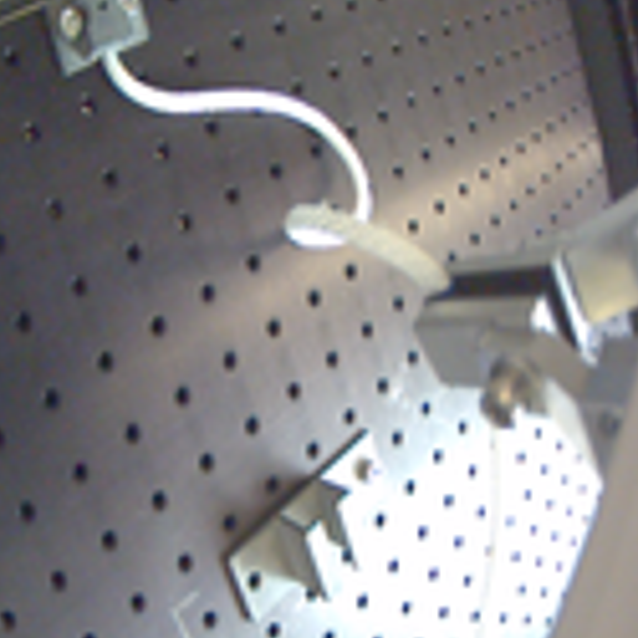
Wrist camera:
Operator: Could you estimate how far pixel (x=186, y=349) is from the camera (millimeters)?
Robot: 223
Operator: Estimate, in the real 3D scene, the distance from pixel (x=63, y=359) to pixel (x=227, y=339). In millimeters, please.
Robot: 72
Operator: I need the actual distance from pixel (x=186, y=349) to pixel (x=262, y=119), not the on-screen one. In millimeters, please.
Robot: 87
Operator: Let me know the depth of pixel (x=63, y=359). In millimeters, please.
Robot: 193
